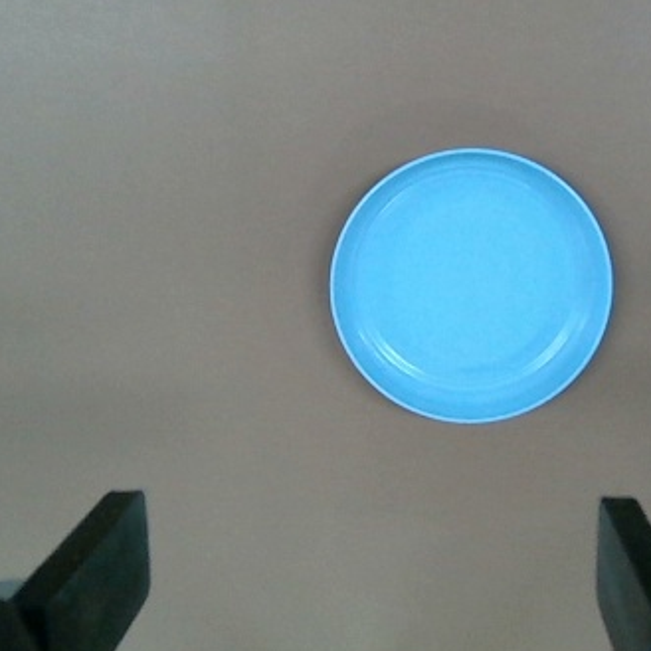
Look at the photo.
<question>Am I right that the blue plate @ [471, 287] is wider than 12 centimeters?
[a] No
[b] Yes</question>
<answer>b</answer>
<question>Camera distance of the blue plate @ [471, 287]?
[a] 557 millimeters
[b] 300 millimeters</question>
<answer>a</answer>
